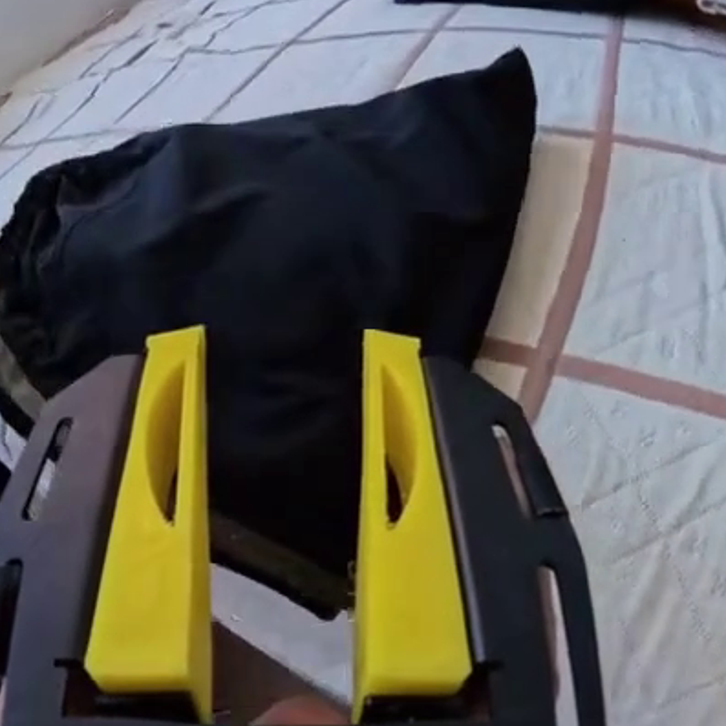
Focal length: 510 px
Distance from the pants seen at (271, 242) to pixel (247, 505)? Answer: Best guess: 0.13 m.
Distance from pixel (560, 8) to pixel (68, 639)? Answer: Best guess: 0.65 m.
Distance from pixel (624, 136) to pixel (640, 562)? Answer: Best guess: 0.29 m.
